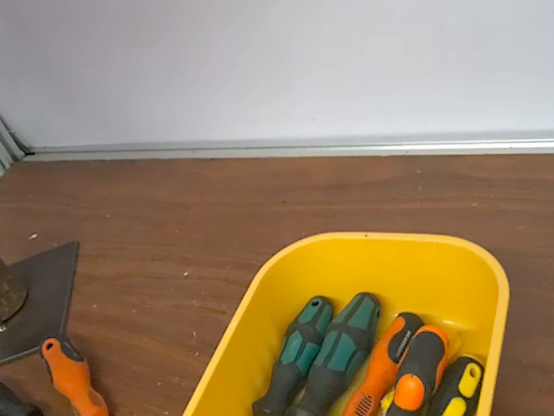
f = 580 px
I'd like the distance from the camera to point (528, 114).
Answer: It's roughly 0.538 meters from the lens.
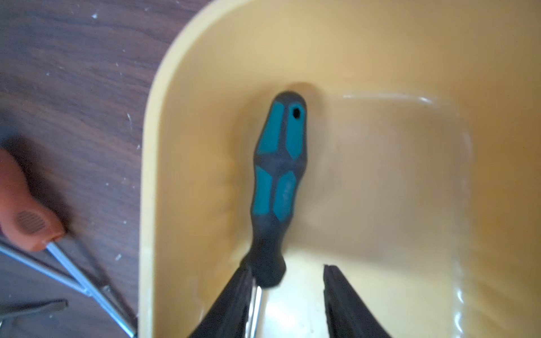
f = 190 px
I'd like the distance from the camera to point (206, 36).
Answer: It's roughly 0.061 meters from the lens.
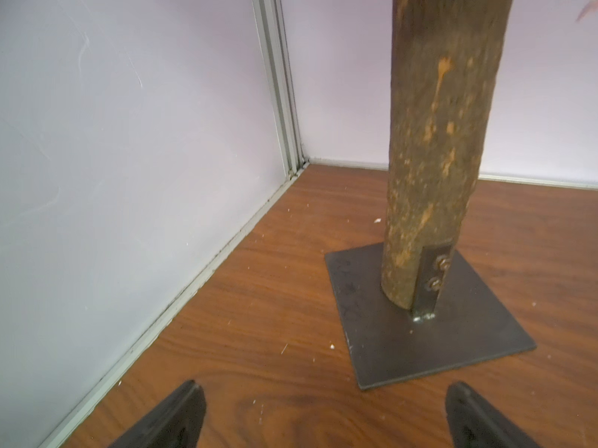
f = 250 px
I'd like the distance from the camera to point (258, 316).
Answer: It's roughly 0.245 meters from the lens.
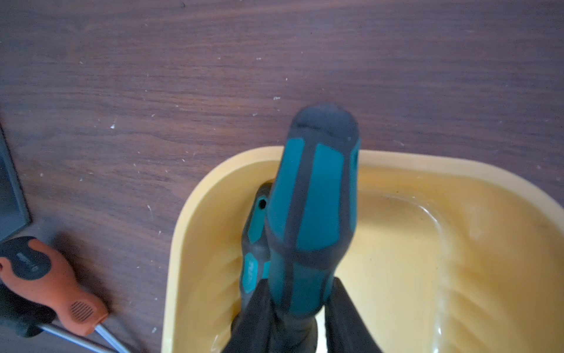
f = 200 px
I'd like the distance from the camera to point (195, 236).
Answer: It's roughly 0.095 meters from the lens.
